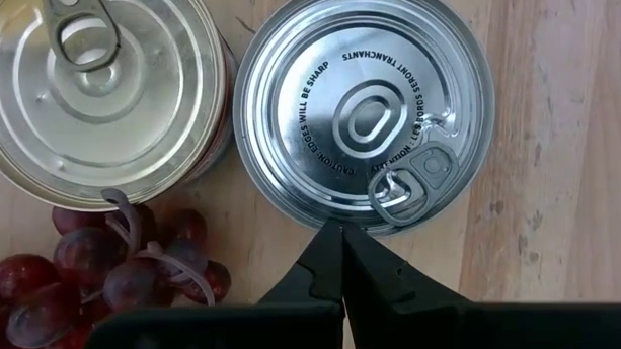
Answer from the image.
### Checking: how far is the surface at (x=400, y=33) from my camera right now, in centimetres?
10.4 cm.

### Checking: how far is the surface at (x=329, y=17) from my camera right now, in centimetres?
10.4 cm.

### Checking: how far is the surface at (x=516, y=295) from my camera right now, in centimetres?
13.1 cm.

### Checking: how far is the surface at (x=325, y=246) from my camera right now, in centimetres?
8.5 cm.

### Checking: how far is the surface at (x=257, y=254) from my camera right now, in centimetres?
13.3 cm.

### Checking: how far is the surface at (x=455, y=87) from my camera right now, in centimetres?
10.7 cm.

